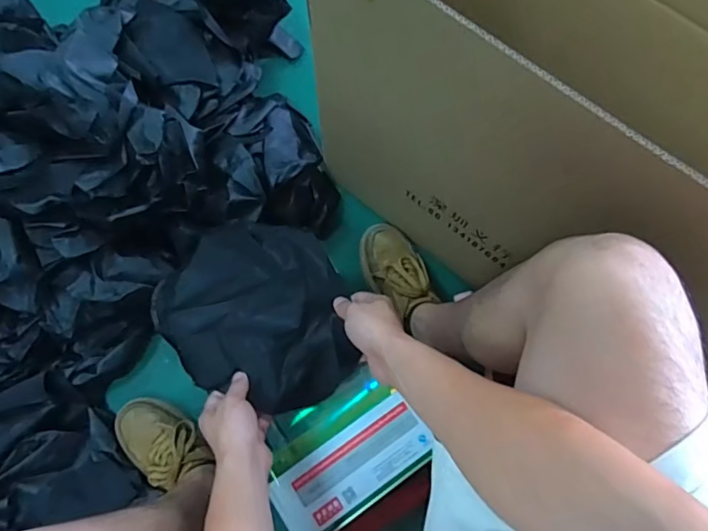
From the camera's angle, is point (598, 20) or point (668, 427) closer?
point (668, 427)

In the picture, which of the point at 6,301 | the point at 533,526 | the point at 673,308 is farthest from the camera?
the point at 6,301

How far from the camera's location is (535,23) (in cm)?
73.0

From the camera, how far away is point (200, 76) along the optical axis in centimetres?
85.1

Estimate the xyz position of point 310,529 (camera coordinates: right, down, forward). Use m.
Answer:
(-0.053, 0.320, 0.614)

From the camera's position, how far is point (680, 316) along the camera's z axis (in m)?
0.375

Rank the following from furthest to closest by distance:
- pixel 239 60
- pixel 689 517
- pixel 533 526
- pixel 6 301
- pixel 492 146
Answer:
pixel 239 60
pixel 6 301
pixel 492 146
pixel 533 526
pixel 689 517

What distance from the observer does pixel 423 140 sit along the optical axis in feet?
2.186

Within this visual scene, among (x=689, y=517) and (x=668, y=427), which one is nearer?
(x=689, y=517)

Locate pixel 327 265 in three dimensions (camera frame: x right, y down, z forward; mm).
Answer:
(-34, -1, 641)

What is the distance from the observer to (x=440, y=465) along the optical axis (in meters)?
0.467

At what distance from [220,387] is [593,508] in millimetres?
462

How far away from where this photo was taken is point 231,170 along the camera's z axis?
841 millimetres

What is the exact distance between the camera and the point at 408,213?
0.827 m

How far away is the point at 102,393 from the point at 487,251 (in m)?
0.680

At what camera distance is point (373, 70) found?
62.3cm

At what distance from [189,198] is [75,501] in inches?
19.83

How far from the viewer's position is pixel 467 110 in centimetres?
62.0

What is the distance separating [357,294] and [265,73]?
645 millimetres

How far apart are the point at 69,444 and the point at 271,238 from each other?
0.505 meters

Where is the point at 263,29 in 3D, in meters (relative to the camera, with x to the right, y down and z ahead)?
(-0.181, -0.469, 1.002)

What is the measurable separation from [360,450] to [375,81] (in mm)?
464

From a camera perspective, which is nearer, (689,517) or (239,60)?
(689,517)
